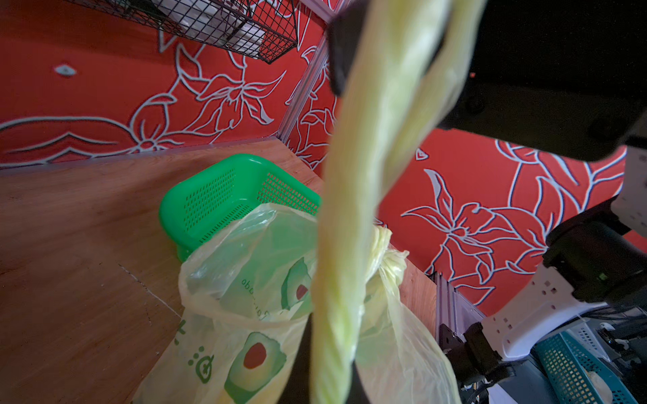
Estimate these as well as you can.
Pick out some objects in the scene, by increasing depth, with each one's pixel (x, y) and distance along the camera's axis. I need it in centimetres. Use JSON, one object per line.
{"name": "green plastic basket", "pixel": [203, 204], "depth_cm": 38.6}
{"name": "teal plastic basket", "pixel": [564, 361], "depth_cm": 68.6}

